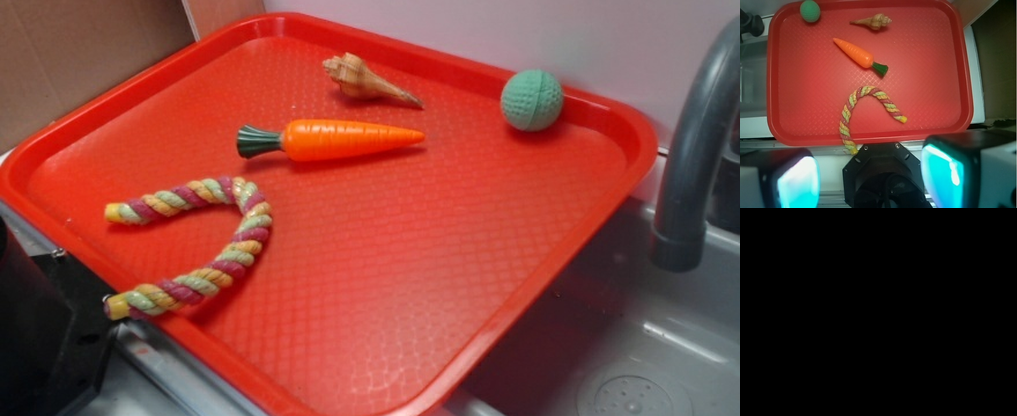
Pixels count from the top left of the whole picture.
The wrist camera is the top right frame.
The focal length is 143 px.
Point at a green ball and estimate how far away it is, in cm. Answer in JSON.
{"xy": [809, 11], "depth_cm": 26.6}
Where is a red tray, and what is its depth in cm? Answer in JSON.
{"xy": [956, 78], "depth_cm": 28.8}
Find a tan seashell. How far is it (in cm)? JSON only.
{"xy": [873, 20], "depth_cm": 27.1}
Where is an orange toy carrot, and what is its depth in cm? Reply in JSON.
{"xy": [858, 55], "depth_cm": 27.5}
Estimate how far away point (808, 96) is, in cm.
28.1
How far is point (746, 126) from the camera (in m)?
0.289
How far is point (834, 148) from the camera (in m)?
0.279
